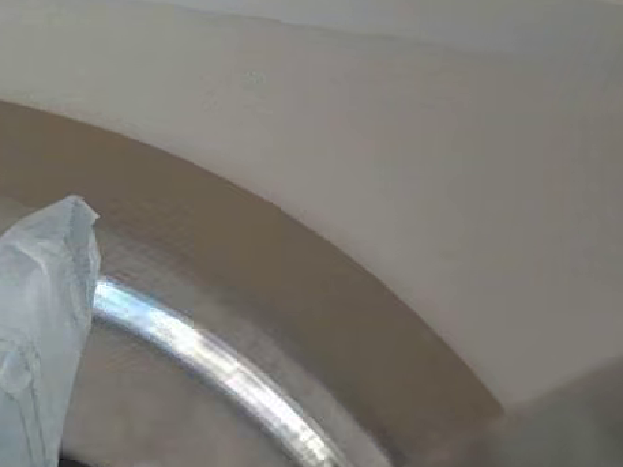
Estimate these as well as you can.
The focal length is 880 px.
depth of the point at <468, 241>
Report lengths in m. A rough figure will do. 0.23 m
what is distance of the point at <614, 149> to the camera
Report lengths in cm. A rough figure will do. 28 cm
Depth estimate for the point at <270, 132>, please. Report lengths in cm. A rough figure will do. 23 cm
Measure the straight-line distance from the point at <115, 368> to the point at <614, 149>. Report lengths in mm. 175 mm
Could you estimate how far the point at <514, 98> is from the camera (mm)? 270 mm
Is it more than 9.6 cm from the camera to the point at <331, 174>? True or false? true
